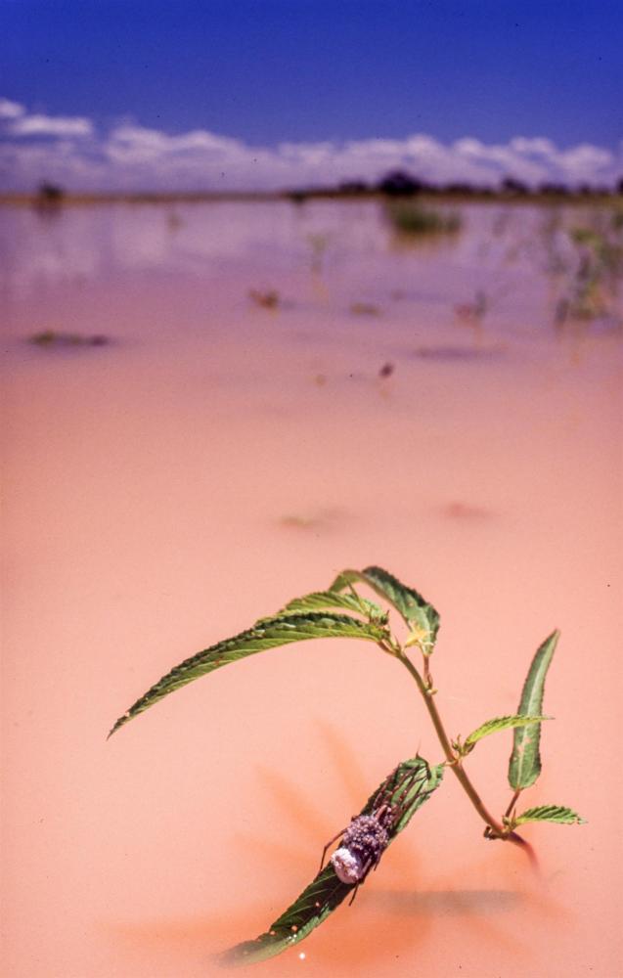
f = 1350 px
As for the plant stem at column 457, row 761 and pixel column 275, row 591, the farther away is pixel column 275, row 591.
As for the spider and pixel column 253, row 789, the farther away is pixel column 253, row 789.
As for pixel column 359, row 778 and the green leaf at column 255, row 644, the farther away is pixel column 359, row 778.
The distance between the camera and pixel column 608, row 729 comes out to 426 mm.
The segment joining the plant stem at column 457, row 761 and the spider at column 372, row 830 has a length of 31 mm.
The estimated distance from pixel column 608, row 729 to the green leaf at column 255, row 644 is 153 mm.
Measured point to point, pixel column 253, row 789 and pixel column 275, row 591 are 135 mm apart.
